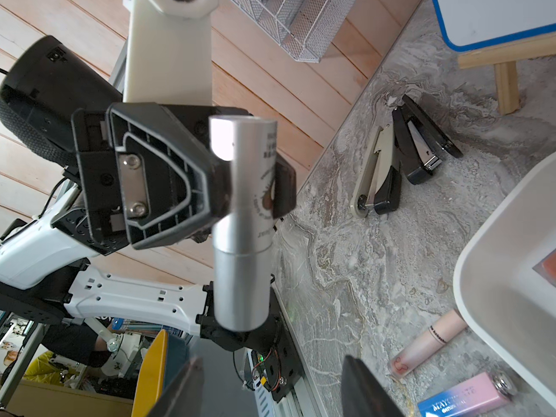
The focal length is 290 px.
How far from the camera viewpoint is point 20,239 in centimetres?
31.5

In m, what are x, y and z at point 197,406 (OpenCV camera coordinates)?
(-0.025, 0.056, 0.086)

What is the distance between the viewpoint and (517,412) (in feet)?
0.734

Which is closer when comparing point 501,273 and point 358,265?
point 501,273

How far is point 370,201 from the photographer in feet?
1.411

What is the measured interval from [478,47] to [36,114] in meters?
0.401

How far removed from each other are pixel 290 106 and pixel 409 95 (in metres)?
0.280

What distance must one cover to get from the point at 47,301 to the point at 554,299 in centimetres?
57.0

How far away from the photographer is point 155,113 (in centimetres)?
12.2

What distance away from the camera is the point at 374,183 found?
440 millimetres

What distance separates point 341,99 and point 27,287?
0.681 metres

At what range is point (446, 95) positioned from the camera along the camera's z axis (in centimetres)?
42.5

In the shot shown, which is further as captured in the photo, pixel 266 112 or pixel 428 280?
pixel 266 112

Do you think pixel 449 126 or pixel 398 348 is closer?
pixel 398 348

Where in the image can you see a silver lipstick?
(241,271)

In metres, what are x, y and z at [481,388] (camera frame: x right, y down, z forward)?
(0.167, 0.138, 0.233)

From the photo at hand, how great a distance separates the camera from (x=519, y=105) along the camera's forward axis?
0.327 metres

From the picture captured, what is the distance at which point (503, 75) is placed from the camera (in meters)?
0.312
